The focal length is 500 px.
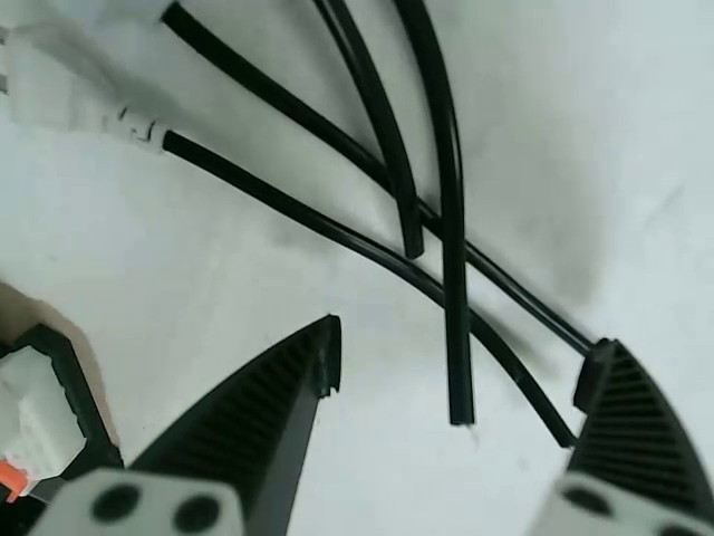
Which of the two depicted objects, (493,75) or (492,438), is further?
(492,438)

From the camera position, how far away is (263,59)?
0.12 metres

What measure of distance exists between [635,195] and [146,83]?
12.0 cm

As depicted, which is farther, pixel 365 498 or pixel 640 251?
pixel 365 498

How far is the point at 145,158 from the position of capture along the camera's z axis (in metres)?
0.14

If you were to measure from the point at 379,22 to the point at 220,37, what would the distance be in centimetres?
3.8

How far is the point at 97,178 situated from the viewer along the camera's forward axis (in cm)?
14.5

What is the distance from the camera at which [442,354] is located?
0.15 m

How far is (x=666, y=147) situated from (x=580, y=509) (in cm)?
7.7

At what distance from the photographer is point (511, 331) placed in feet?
0.46

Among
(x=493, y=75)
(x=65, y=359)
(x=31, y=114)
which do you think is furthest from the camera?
(x=65, y=359)

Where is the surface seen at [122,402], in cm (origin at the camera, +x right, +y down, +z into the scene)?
(-9.2, 5.1, 19.1)

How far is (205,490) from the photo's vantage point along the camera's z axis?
0.245ft

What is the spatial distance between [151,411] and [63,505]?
12.5 cm

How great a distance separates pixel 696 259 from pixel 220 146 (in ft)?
0.39

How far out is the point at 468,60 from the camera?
0.355 feet

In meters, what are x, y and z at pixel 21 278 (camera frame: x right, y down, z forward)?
(-0.118, 0.003, 0.172)

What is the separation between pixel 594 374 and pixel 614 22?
7.2 centimetres

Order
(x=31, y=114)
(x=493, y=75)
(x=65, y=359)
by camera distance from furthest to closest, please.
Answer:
(x=65, y=359) > (x=31, y=114) > (x=493, y=75)

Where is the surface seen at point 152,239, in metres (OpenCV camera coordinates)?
(-0.064, -0.009, 0.151)

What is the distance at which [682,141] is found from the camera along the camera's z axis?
10.6cm

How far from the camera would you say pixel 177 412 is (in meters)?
0.19

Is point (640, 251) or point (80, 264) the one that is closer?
point (640, 251)
